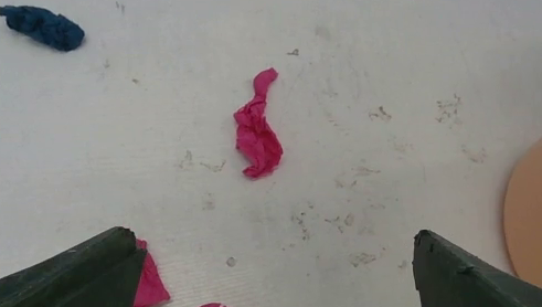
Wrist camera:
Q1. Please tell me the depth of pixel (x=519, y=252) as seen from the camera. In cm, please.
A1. 36.8 centimeters

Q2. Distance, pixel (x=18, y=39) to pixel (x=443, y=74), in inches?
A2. 14.7 inches

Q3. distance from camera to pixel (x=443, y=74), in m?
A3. 0.456 meters

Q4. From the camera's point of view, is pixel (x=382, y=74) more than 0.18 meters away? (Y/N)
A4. Y

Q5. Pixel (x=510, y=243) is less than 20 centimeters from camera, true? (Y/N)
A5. N

